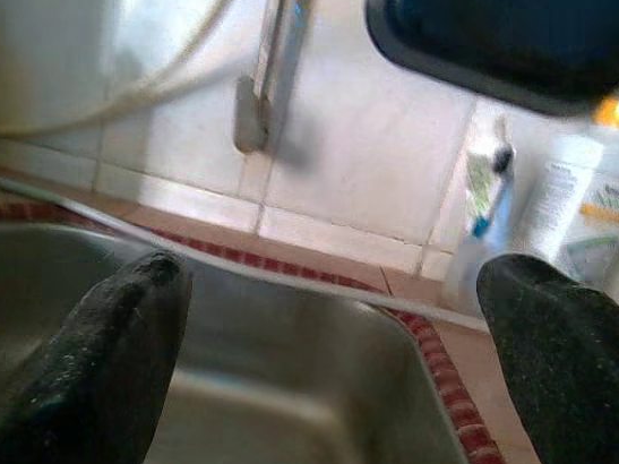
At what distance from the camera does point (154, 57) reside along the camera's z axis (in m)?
0.47

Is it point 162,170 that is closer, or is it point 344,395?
point 344,395

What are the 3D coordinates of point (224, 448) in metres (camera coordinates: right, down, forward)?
(-0.077, 0.197, 0.407)

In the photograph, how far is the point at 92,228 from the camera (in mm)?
432

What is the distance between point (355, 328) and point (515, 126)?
279 millimetres

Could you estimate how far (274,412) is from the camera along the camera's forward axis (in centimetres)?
45.8

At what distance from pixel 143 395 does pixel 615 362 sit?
72mm

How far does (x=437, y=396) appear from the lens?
32.5 cm

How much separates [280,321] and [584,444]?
39.1 cm

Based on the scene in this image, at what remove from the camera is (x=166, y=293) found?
8.3cm

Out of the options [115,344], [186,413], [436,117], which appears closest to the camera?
[115,344]

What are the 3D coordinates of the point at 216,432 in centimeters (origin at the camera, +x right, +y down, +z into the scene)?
(-8.8, 18.9, 42.1)

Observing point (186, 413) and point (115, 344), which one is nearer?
point (115, 344)

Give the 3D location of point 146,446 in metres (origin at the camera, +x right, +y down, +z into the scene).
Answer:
(-0.029, 0.037, 0.078)

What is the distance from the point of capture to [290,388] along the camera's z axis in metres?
0.47

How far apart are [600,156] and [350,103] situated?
0.24 metres

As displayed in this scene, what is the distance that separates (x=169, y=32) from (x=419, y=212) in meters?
0.33

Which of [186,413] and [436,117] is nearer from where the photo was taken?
[186,413]

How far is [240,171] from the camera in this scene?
505 mm

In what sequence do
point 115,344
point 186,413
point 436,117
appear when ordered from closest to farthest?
point 115,344, point 186,413, point 436,117

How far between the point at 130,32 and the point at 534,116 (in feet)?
1.43

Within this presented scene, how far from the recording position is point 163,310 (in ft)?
0.27

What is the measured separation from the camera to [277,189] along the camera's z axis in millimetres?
511
